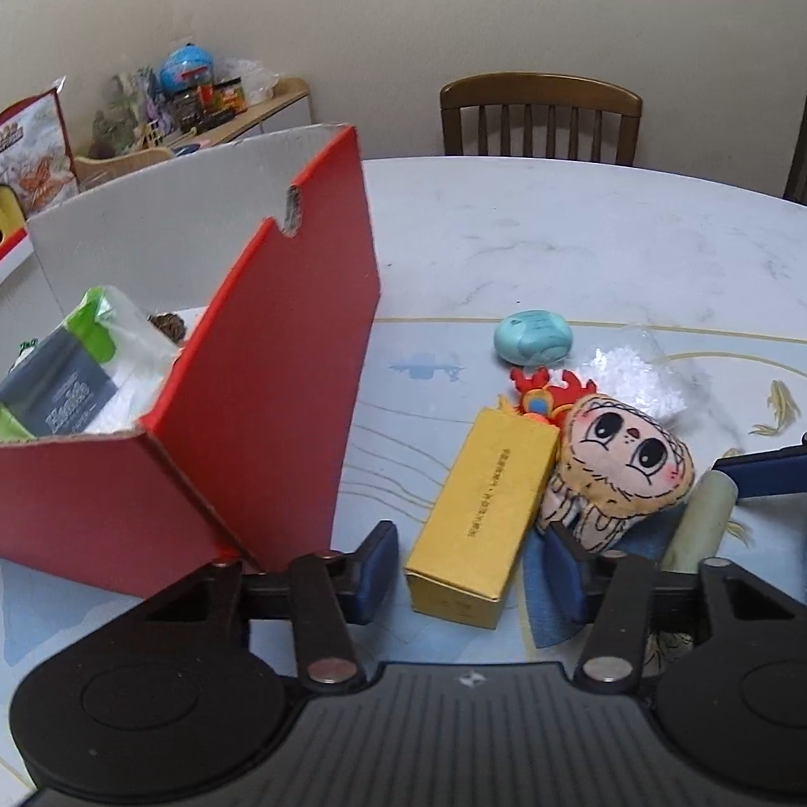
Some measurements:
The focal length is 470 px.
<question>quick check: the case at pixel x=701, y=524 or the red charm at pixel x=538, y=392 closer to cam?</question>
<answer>case</answer>
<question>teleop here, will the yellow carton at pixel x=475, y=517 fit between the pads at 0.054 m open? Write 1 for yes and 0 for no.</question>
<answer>1</answer>
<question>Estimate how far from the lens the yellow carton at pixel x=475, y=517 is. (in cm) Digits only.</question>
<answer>14.4</answer>
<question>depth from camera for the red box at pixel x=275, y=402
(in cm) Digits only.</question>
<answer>13.1</answer>
